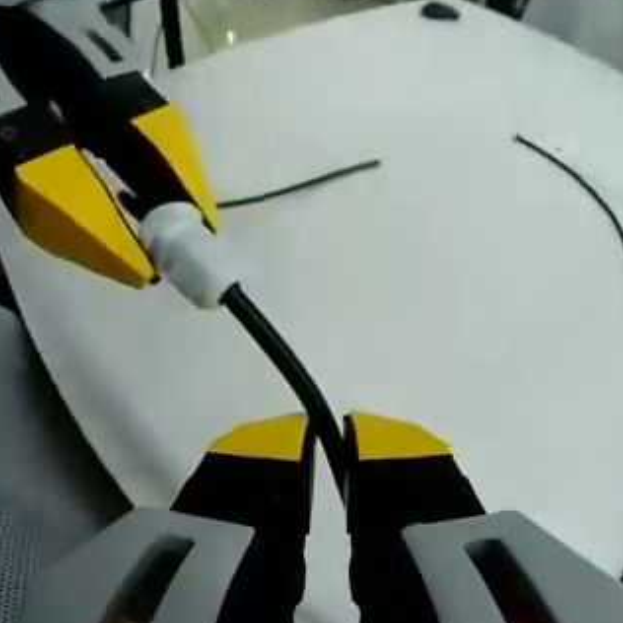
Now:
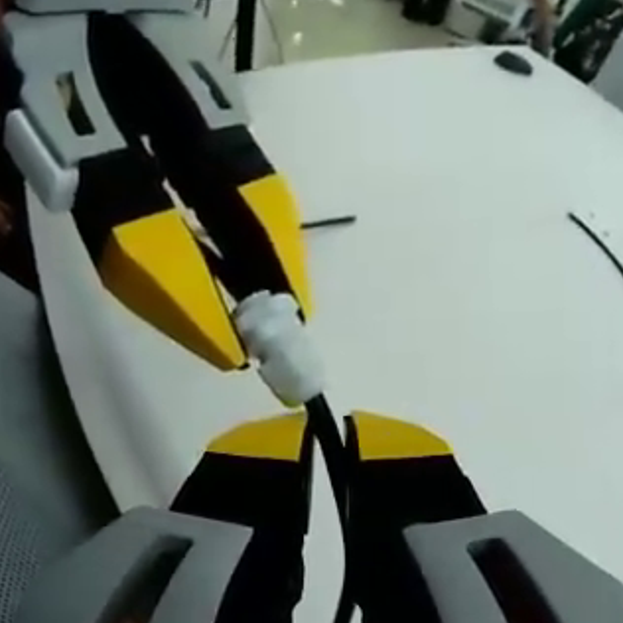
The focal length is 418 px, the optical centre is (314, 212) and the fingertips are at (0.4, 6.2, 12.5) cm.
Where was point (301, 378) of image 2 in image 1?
[208, 271]
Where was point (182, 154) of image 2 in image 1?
[82, 106]
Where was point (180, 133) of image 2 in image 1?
[78, 88]
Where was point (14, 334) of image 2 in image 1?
[2, 352]
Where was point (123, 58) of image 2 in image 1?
[23, 39]
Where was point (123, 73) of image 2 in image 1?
[24, 52]
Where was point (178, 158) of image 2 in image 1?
[79, 111]
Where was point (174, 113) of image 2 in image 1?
[72, 73]
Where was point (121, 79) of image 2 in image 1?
[22, 57]
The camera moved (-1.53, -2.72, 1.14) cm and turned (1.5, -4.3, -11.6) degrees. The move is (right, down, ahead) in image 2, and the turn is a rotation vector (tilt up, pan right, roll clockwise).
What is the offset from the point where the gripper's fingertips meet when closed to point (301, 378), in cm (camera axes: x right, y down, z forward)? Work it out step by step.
In image 1: (208, 271)
Lens distortion: small
Corrected for the turn = (208, 271) rotated by (-1.5, 4.3, 11.6) degrees = (230, 262)
Shift in y = 262 − 378 = -116 px
Pixels from centre = 262 − 212 = 50 px
Depth = (focal length × move down − pixels from centre × move ahead) ÷ shift = (418 × (-2.72) − 50 × 1.14) ÷ (-116) = (-1136.96 − 57) ÷ (-116) = -1193.96 ÷ (-116) = 10.3 cm
Right of the camera ≈ -0.3 cm
Down from the camera ≈ 4.3 cm
Offset = (right, down, depth) − fingertips = (-0.3, 4.3, 10.3) − (0.4, 6.2, 12.5) = (-0.7, -1.9, -2.2) cm
Is that point where the fingertips would close? no
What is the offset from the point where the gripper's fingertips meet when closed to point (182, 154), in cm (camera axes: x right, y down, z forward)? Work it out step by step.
In image 1: (82, 106)
Lens distortion: too large to triangulate
Depth ≈ 13.4 cm
Right of the camera ≈ -4.4 cm
Down from the camera ≈ -1.9 cm
Offset = (right, down, depth) − fingertips = (-4.4, -1.9, 13.4) − (0.4, 6.2, 12.5) = (-4.8, -8.1, 0.9) cm
Is that point where the fingertips would close? no
